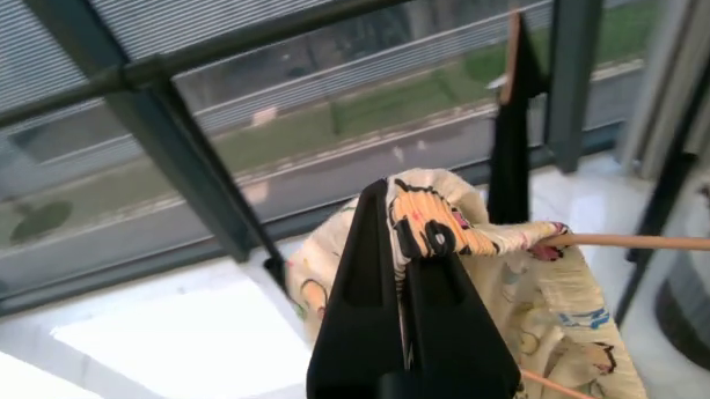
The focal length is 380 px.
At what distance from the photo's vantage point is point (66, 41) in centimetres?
83.6

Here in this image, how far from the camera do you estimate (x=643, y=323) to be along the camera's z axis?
1145 mm

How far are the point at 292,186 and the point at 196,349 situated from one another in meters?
0.717

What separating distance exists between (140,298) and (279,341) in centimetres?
72.9

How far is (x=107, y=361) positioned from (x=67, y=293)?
1.639 feet

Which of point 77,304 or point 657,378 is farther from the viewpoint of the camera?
point 77,304

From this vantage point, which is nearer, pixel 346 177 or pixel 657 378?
pixel 657 378

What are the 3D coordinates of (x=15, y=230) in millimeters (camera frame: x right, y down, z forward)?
(-1374, 126, 1509)

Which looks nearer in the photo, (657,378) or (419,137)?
(657,378)

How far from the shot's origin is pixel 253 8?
102.2 centimetres

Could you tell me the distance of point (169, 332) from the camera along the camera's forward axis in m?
1.457

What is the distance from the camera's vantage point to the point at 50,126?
1201mm

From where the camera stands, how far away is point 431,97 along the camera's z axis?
140.4 centimetres

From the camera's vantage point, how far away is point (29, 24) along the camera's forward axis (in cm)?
94.0

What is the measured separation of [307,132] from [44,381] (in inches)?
55.23

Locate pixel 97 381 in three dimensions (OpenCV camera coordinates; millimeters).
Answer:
(-957, 677, 1387)

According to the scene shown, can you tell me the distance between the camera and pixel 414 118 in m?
1.450

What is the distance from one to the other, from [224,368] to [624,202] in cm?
158.7

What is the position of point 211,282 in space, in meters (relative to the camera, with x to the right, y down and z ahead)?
(-0.603, 0.349, 1.571)

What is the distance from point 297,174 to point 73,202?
2.858 ft

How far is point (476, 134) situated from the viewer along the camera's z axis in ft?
5.177
